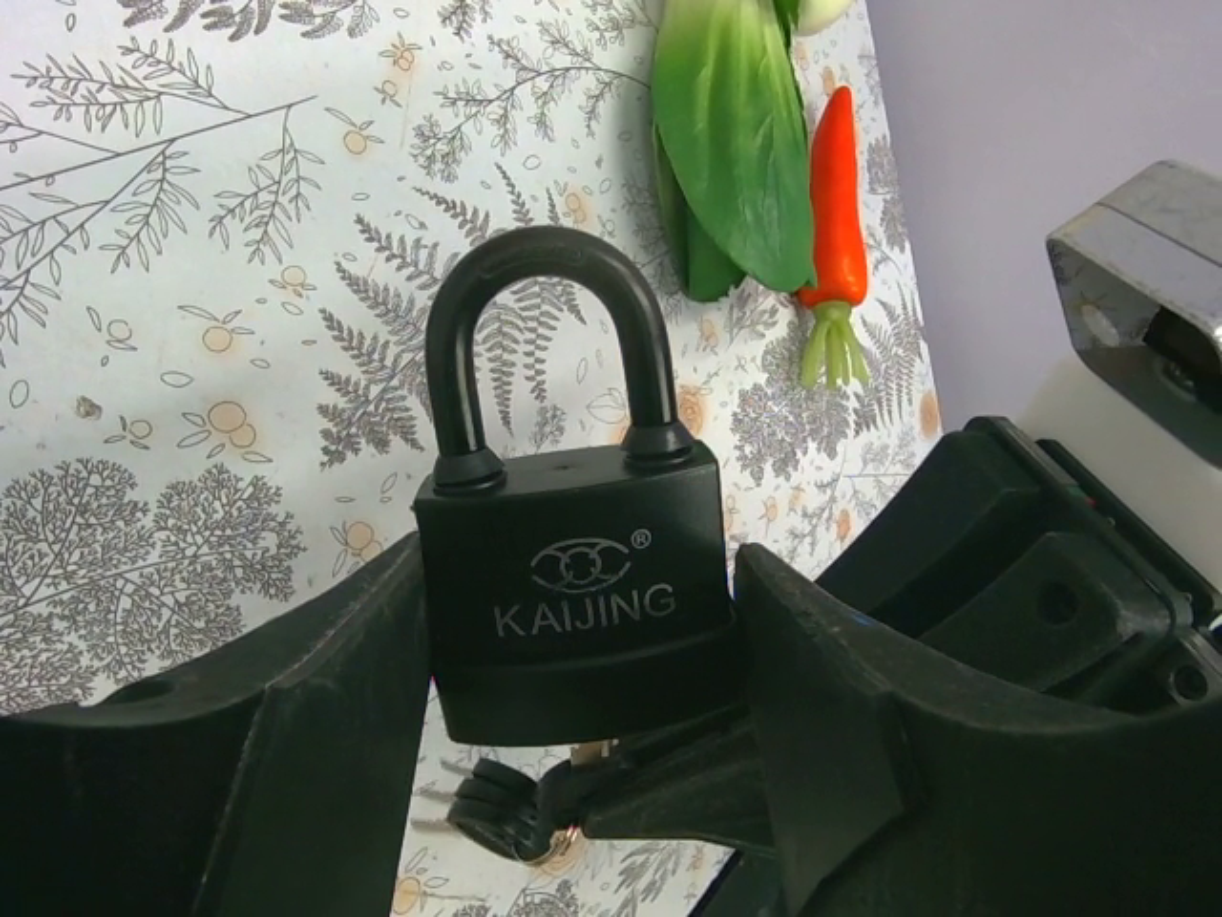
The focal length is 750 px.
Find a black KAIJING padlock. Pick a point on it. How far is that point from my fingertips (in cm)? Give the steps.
Where the fingertips would meet: pixel (589, 556), depth ≈ 14.9 cm
Black KAIJING padlock: pixel (583, 616), depth ≈ 12.7 cm
Ahead = object depth − fingertip depth = 12.7 − 14.9 = -2.2 cm
Right of the fingertips ≈ -0.1 cm
Down from the fingertips ≈ 0.7 cm
Distance = √(ahead² + right² + down²) = √((-2.2)² + (-0.1)² + 0.7²) = 2.3 cm
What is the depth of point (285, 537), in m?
0.245
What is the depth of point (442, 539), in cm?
12.5
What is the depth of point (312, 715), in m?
0.081
